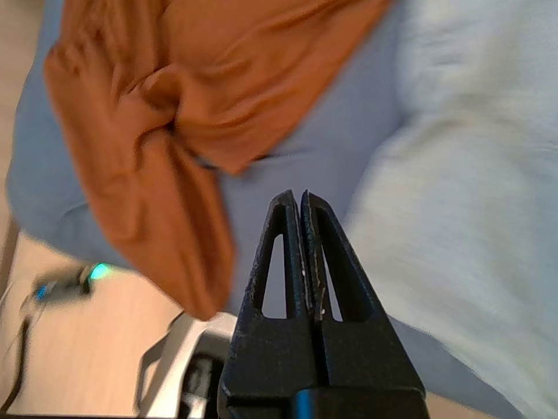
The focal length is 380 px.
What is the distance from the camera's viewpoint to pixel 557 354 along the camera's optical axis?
307 millimetres

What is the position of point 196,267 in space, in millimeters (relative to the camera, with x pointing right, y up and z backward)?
(-101, -70, -453)

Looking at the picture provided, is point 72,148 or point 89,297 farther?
point 89,297

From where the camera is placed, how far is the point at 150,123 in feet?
1.48

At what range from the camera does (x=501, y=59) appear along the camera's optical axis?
0.32 m

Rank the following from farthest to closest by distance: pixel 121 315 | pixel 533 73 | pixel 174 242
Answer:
pixel 121 315 → pixel 174 242 → pixel 533 73

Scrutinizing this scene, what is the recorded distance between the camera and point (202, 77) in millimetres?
451

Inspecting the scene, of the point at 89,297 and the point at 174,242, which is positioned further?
the point at 89,297

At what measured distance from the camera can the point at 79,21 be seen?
52.0cm

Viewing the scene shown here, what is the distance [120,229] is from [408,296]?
0.37 m

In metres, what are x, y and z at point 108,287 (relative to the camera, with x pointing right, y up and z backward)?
(-0.567, -0.258, -1.222)

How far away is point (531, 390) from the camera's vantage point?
31.5 cm

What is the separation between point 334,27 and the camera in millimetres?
416

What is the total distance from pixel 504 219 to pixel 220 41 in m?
0.36

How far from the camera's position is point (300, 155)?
44.1 cm

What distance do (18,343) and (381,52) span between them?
1585 millimetres

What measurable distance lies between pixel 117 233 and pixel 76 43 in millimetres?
275

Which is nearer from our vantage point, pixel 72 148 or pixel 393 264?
pixel 393 264

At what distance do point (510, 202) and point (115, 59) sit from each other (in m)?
0.48

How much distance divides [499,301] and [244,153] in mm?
295

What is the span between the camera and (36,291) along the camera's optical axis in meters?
1.31

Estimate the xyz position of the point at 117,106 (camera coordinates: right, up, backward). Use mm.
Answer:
(-206, 132, -469)

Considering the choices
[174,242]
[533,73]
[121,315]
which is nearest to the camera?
[533,73]
